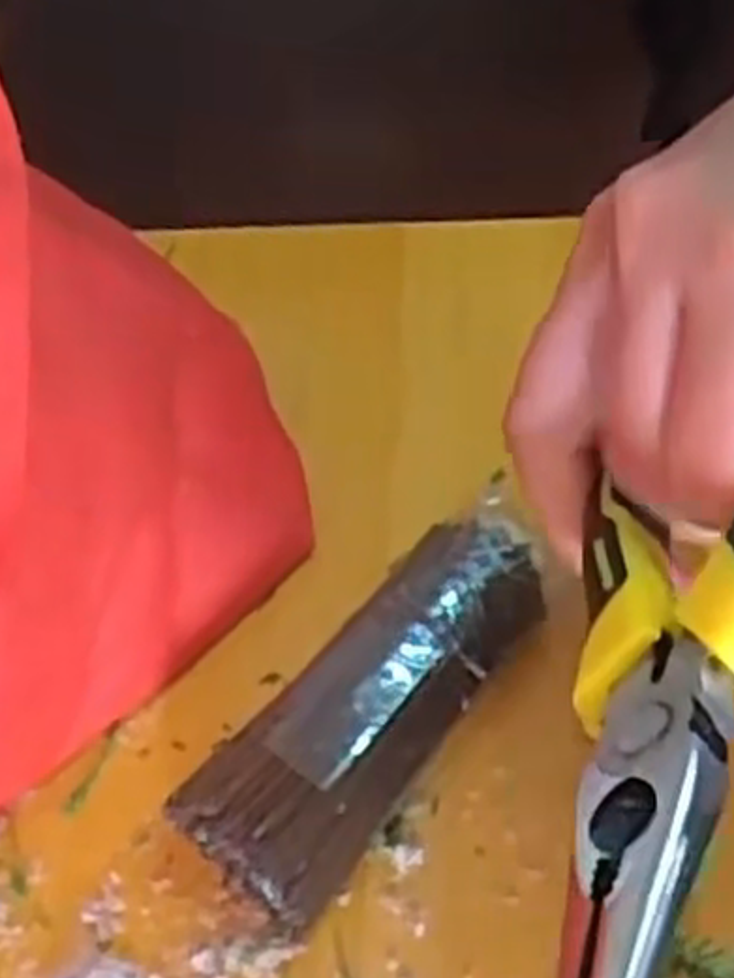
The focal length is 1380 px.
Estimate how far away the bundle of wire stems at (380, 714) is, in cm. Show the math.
Edge pixels: (536, 552), (227, 876)
True span ~ 11.0 cm
Span in the image = sqrt((536 - 227)**2 + (876 - 552)**2) = 448 px
Depth = focal length * true span / span in the image = 1380 * 11.0 / 448 = 33.9 cm
